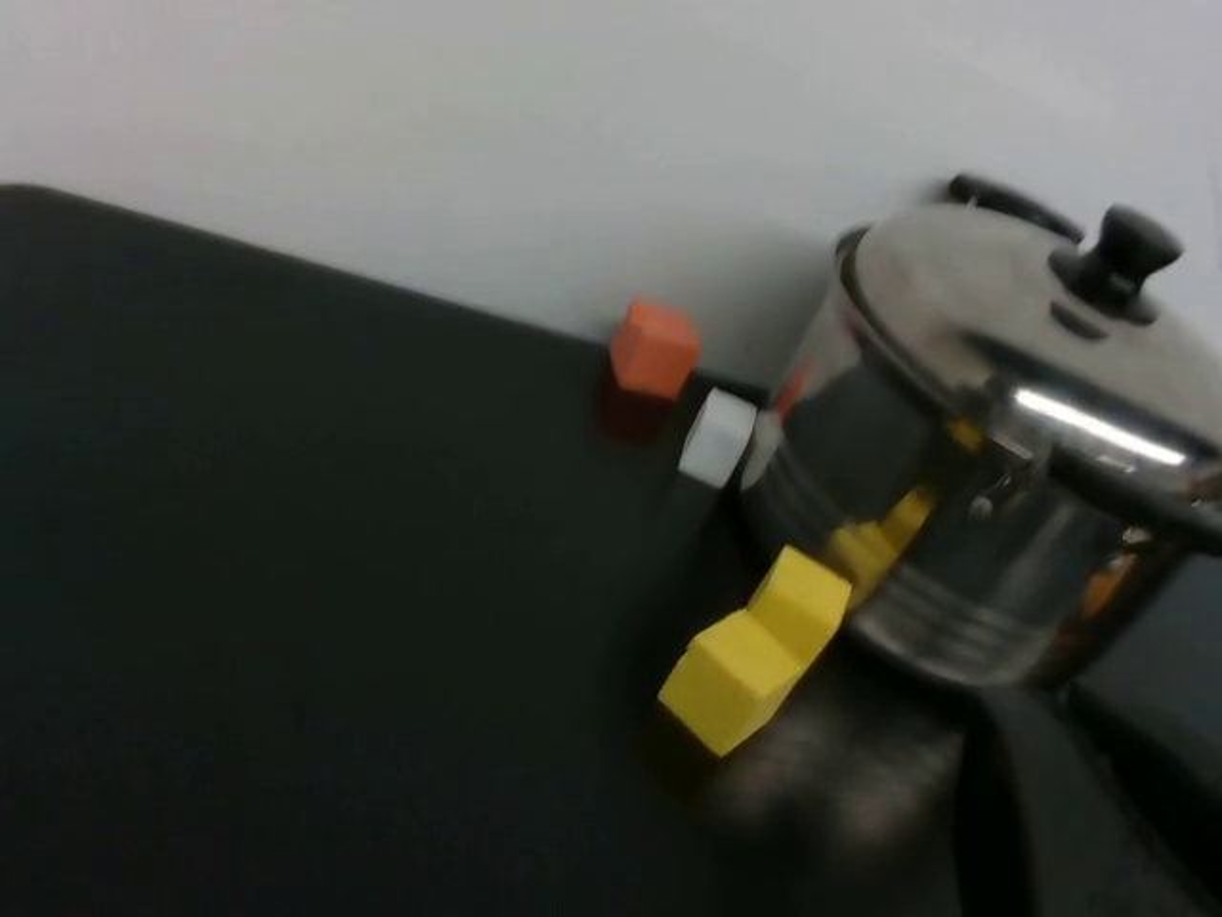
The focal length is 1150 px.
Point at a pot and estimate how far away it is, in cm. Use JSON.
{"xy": [986, 440], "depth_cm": 49.5}
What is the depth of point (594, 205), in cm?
66.3
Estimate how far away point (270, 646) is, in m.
0.432
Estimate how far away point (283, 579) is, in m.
0.460
